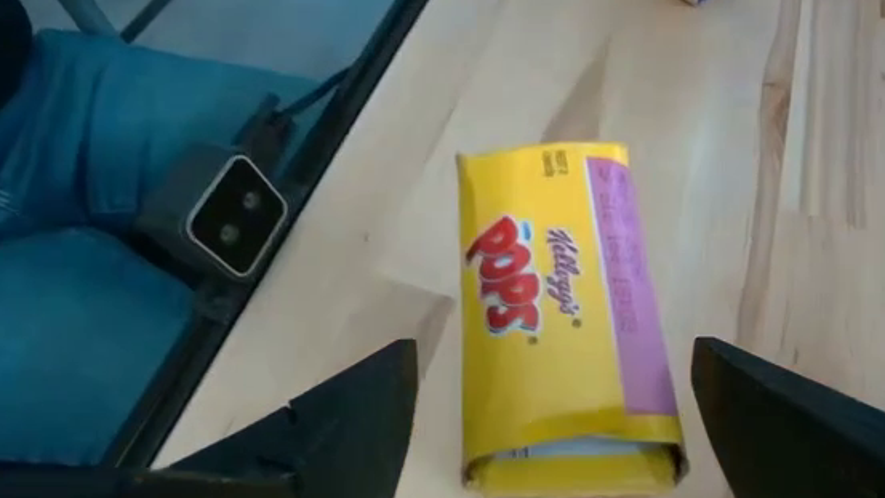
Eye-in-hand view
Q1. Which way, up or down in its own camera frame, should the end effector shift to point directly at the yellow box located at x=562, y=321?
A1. up

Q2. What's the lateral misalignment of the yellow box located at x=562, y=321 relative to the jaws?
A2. left 0.002 m

